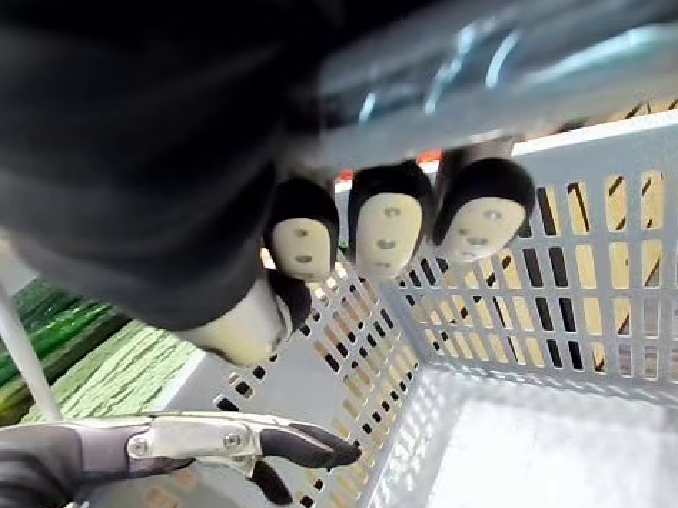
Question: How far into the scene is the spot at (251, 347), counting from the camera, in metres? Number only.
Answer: 0.100

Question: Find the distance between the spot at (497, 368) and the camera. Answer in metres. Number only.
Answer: 0.348

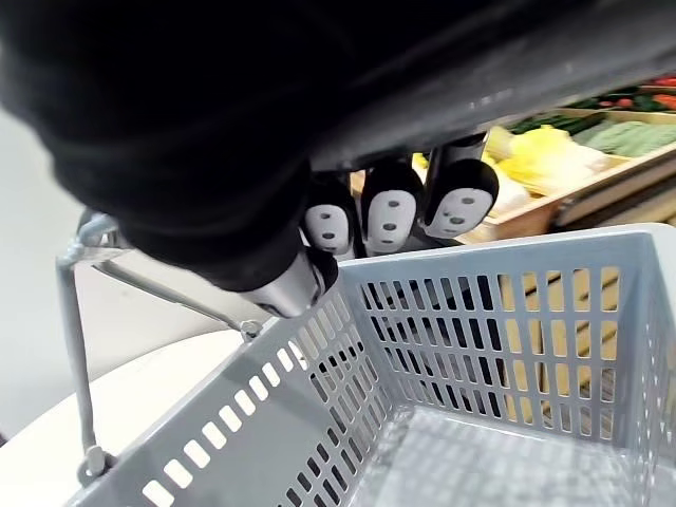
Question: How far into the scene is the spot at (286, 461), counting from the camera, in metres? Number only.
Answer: 0.256

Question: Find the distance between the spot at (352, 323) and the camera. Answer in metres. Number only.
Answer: 0.333

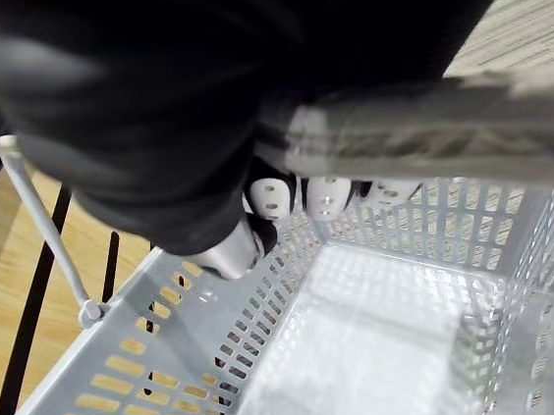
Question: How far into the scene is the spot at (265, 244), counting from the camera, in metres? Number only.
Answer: 0.116

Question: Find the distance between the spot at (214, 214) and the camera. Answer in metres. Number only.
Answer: 0.073

